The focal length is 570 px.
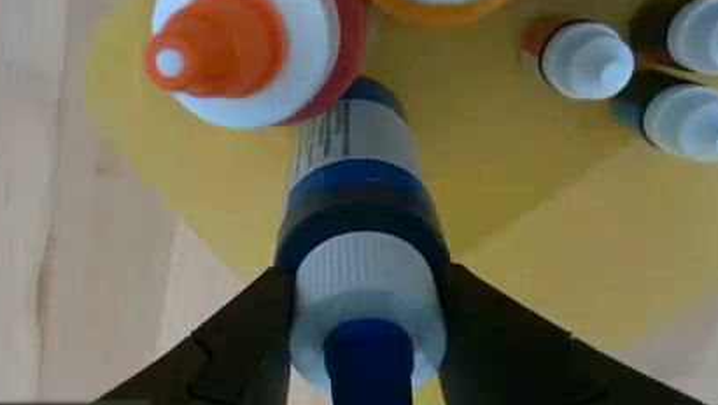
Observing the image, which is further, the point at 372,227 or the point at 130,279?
the point at 130,279

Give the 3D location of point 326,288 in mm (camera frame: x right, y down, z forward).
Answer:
(-5, 14, 93)

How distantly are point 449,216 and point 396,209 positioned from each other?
0.09 meters

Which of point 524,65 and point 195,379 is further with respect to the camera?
point 524,65

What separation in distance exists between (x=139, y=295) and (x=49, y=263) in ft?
0.12

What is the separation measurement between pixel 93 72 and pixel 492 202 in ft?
0.46

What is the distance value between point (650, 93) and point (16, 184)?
212 mm

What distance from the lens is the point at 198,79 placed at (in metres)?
0.08

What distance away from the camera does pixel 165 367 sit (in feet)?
0.21

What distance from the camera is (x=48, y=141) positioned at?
7.65 inches

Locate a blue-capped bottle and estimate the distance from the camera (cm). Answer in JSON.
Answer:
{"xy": [349, 249], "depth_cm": 9.9}

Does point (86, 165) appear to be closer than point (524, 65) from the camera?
No

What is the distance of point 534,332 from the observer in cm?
7.7

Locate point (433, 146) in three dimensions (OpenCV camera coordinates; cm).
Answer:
(2.3, -1.8, 18.4)

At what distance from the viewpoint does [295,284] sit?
9.5 cm

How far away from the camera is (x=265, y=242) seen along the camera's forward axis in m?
0.20

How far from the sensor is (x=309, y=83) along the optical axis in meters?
0.09

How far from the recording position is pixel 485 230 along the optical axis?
19.3 centimetres
